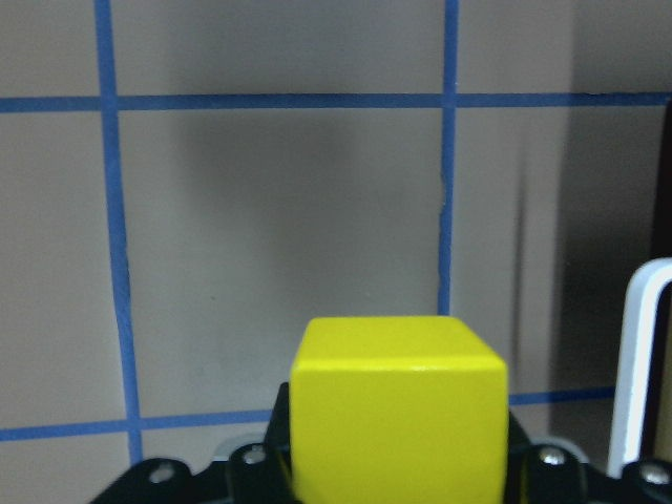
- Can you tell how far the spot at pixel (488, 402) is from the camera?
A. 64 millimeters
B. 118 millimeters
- B.
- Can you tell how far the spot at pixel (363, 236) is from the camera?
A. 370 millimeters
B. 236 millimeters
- A.
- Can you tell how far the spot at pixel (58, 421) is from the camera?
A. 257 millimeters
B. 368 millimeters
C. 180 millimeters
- B.
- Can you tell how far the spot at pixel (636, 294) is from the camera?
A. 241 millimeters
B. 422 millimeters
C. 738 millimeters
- A.
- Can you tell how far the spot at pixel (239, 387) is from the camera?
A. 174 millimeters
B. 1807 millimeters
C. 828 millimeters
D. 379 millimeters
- D.
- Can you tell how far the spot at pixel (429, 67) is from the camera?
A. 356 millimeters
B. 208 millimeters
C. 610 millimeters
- A.
